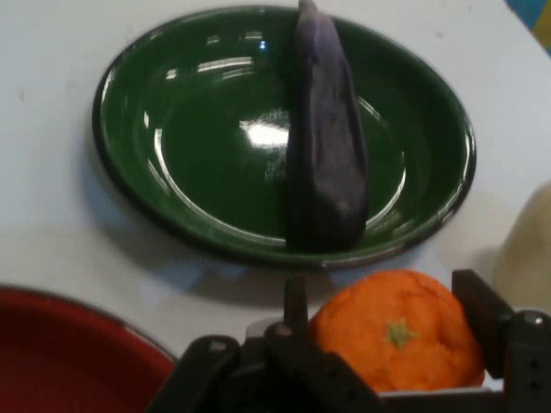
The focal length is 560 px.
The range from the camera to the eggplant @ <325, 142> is 310 mm.
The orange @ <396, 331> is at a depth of 152 mm.
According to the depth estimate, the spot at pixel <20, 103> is 352 mm from the camera.
